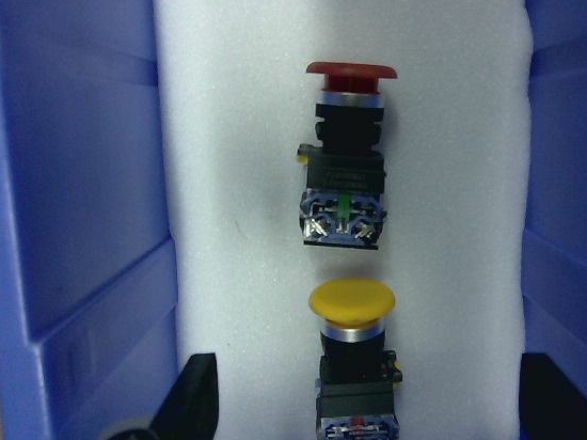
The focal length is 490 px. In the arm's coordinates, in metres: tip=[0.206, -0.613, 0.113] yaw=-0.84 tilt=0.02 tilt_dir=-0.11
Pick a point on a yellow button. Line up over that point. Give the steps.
Yellow button: at (349, 301)
Going straight down, the gripper lands at: (362, 305)
Gap right in the picture: about -0.006 m
Gap up in the picture: about 0.001 m
Picture right, in the arm's axes = (cos(yaw), sin(yaw)) = (cos(-0.84), sin(-0.84)) = (0.667, -0.745)
Picture up, in the arm's axes = (-sin(yaw), cos(yaw)) = (0.745, 0.667)
Move = gap right * picture right + gap up * picture up = -0.006 * (0.667, -0.745) + 0.001 * (0.745, 0.667) = (-0.003, 0.005) m
New position = tip + move = (0.206, -0.613) + (-0.003, 0.005) = (0.203, -0.608) m
Distance to move = sqrt((-0.003)^2 + 0.005^2) = 0.006 m
Lined up before moving (within 0.02 m)? 0.006 < 0.02, so yes
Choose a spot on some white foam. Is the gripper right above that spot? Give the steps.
White foam: at (250, 12)
Going straight down, the gripper lands at: (362, 305)
Gap right in the picture: about -0.048 m
Gap up in the picture: about 0.130 m
Picture right, in the arm's axes = (cos(yaw), sin(yaw)) = (cos(-0.84), sin(-0.84)) = (0.667, -0.745)
Picture up, in the arm's axes = (-sin(yaw), cos(yaw)) = (0.745, 0.667)
Move = gap right * picture right + gap up * picture up = -0.048 * (0.667, -0.745) + 0.130 * (0.745, 0.667) = (0.065, 0.122) m
New position = tip + move = (0.206, -0.613) + (0.065, 0.122) = (0.271, -0.491) m
Distance to move = sqrt(0.065^2 + 0.122^2) = 0.138 m
Lined up (within 0.02 m)? 0.138 >= 0.02, so no
